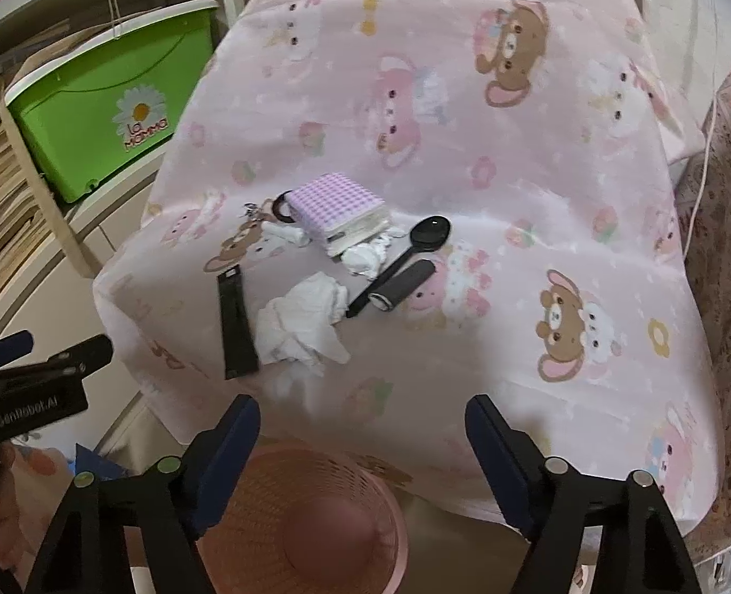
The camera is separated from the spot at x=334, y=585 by 14.5 in.
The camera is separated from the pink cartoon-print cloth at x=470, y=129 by 8.3 in.
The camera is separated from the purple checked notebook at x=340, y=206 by 8.7 in.
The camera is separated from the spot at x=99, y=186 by 16.7 in.
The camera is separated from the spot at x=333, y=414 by 6.6 in.
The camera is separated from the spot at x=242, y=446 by 3.4 in.
